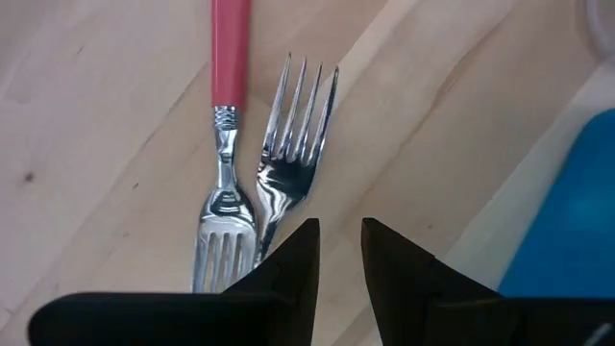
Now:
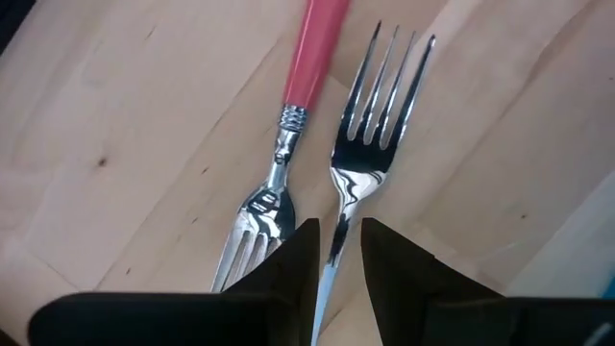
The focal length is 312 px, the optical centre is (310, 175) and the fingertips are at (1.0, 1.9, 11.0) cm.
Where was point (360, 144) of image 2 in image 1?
[283, 162]
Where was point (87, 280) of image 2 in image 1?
[10, 299]
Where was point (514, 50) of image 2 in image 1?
[421, 76]
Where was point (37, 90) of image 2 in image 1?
out of view
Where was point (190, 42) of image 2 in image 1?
[120, 61]
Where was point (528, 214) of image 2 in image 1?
[434, 225]
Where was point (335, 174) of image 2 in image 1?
[261, 189]
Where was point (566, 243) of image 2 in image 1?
[468, 248]
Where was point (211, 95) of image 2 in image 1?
[142, 111]
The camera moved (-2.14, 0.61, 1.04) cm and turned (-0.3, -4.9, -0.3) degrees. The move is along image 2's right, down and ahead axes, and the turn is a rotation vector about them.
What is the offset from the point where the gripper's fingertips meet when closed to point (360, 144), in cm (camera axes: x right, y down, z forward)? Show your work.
Same point in image 1: (283, 162)
Lens distortion: small
Without the rotation = (283, 162) rotated by (0.3, 4.9, 0.3) degrees = (310, 160)
Parallax in x = 310 - 360 = -50 px
Pixels from centre = 310 - 310 = 0 px
Depth = (focal length * move right - pixels from centre * move ahead) / parallax = (312 * (-2.14) - 0 * 1.04) / (-50) = (-667.68 - 0) / (-50) = -667.68 / (-50) = 13.4 cm
Right of the camera = (x - centre x) * depth / focal length = (360 - 310) * 13.4 / 312 = 2.1 cm
Down from the camera = (y - centre y) * depth / focal length = (144 - 175) * 13.4 / 312 = -1.3 cm
From the fingertips = (right, down, depth) - fingertips = (2.1, -1.3, 13.4) - (1.0, 1.9, 11.0) = (1.1, -3.2, 2.4) cm
Would the fingertips close on that exact spot? no
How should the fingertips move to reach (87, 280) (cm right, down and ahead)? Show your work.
Same point in image 1: (10, 299)
Lens distortion: small
Without the rotation = (10, 299) rotated by (0.3, 4.9, 0.3) degrees = (57, 287)
Parallax in x = 57 - 87 = -30 px
Pixels from centre = 57 - 310 = -253 px
Depth = (focal length * move right - pixels from centre * move ahead) / parallax = (312 * (-2.14) - (-253) * 1.04) / (-30) = (-667.68 - (-263.12)) / (-30) = -404.56 / (-30) = 13.5 cm
Right of the camera ≈ -9.8 cm
Down from the camera ≈ 4.6 cm
From the fingertips = (right, down, depth) - fingertips = (-9.8, 4.6, 13.5) - (1.0, 1.9, 11.0) = (-10.8, 2.7, 2.5) cm
Would the fingertips close on that exact spot? no
